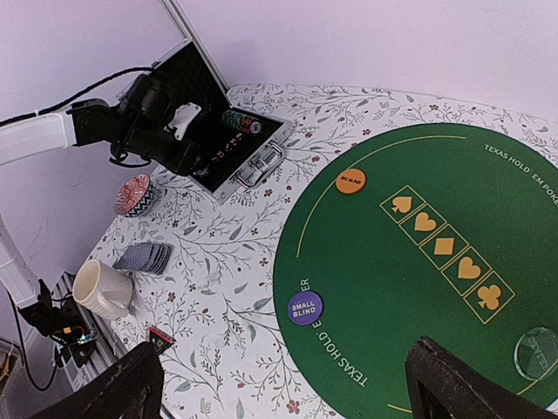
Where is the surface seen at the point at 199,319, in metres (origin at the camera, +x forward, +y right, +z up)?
(0.424, -0.125, -0.172)

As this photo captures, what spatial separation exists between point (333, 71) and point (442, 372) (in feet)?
2.166

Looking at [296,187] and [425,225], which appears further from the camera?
[296,187]

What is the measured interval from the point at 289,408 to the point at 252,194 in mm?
362

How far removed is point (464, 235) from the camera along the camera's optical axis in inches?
13.32

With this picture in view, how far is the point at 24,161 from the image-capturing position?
0.518 metres

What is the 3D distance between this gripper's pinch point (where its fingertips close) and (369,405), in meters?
0.261

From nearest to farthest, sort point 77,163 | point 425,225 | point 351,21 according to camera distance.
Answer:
point 425,225
point 351,21
point 77,163

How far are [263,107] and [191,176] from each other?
10.10 inches

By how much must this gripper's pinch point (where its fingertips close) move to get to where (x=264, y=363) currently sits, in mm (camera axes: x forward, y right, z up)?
(254, -22, -148)

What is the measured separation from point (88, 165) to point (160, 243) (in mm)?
330

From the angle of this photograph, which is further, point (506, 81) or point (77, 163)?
point (77, 163)

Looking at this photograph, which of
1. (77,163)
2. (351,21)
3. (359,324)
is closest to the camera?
(359,324)

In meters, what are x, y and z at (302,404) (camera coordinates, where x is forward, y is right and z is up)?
(0.299, 0.026, -0.232)

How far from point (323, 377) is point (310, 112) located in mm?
515

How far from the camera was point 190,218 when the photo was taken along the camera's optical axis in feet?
1.871

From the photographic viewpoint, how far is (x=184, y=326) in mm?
426

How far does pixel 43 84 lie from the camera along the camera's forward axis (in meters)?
0.499

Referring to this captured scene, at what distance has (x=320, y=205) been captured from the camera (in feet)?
1.515

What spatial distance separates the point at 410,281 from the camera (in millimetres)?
337

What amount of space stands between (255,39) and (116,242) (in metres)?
0.601

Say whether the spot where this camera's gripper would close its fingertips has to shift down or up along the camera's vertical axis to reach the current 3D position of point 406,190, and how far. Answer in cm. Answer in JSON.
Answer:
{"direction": "up", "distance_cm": 7.8}

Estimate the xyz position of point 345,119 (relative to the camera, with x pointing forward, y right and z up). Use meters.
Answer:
(0.566, 0.130, 0.176)

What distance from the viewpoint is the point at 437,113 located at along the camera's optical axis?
18.93 inches

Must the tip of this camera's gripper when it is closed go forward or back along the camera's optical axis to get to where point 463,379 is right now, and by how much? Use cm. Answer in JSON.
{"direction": "back", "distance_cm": 3.3}

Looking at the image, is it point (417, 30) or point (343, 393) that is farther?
point (417, 30)

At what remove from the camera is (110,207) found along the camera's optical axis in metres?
0.738
